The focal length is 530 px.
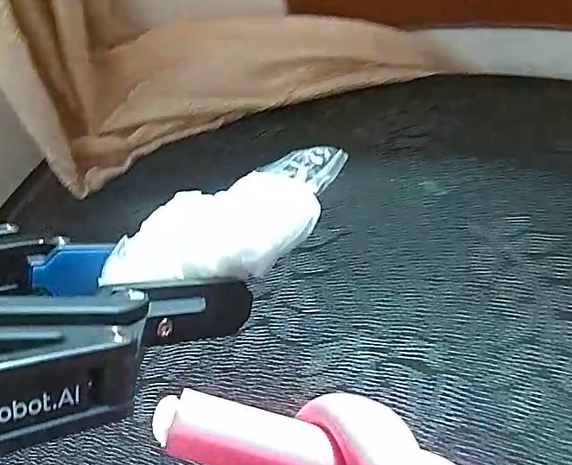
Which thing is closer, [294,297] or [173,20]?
[294,297]

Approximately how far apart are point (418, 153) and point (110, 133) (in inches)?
12.09

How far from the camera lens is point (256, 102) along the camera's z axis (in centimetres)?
47.9

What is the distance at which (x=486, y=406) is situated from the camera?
23.6 cm

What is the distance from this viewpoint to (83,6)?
0.535m

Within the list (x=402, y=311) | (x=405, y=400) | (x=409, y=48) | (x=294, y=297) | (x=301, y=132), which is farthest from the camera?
(x=301, y=132)

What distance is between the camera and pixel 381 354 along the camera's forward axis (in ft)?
0.926

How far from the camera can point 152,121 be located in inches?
19.91

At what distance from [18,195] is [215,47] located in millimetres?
359

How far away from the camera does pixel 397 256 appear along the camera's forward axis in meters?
0.333

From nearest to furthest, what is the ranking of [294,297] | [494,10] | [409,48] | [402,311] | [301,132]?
[402,311] → [294,297] → [494,10] → [409,48] → [301,132]

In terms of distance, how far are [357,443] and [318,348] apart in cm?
20.0

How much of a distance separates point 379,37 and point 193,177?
0.689 feet

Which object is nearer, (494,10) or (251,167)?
(494,10)

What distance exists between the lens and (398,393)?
0.260 meters

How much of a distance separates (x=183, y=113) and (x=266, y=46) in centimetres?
9.8

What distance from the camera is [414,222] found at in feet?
1.145

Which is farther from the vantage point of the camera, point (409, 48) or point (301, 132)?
point (301, 132)

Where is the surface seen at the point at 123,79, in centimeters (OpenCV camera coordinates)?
(-17.5, -16.7, 53.3)

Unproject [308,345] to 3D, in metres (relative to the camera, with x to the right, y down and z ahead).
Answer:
(0.013, 0.066, 0.305)

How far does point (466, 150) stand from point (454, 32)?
4.47 inches

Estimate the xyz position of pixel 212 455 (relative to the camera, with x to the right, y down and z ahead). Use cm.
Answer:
(-1.6, 4.4, 10.0)

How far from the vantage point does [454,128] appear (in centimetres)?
41.7
